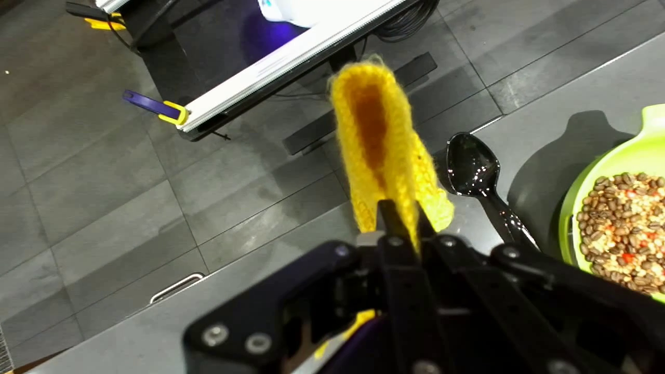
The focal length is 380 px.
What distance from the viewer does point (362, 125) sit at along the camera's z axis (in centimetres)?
18.1

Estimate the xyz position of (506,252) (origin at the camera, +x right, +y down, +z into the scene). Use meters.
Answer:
(0.055, 0.021, 0.121)

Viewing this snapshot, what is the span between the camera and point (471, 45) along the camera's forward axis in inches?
54.41

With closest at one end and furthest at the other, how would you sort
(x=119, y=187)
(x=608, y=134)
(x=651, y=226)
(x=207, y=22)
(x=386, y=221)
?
(x=386, y=221)
(x=651, y=226)
(x=608, y=134)
(x=207, y=22)
(x=119, y=187)

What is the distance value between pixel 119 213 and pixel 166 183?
9.70 inches

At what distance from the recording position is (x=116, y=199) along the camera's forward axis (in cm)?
159.6

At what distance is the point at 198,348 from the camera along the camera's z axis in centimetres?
7.9

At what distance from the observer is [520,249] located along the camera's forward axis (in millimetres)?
122

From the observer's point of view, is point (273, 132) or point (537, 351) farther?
point (273, 132)

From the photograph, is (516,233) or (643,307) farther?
(516,233)

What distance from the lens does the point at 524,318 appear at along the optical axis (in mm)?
85

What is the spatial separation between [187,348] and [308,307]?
1.25 inches

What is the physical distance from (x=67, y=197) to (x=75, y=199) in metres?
0.042

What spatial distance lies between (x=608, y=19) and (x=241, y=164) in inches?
55.50

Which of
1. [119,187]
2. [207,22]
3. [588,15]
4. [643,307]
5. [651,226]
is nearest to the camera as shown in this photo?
[643,307]

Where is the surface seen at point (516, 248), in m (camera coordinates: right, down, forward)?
(0.059, 0.020, 0.122)

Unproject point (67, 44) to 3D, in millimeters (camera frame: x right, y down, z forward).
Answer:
(-1180, -635, 1696)

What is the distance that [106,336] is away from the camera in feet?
1.669

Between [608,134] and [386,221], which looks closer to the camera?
[386,221]

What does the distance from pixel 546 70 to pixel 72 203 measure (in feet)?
6.402

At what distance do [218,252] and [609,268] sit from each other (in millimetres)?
1332

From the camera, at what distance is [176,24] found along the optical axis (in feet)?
2.055

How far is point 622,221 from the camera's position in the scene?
38.7 centimetres
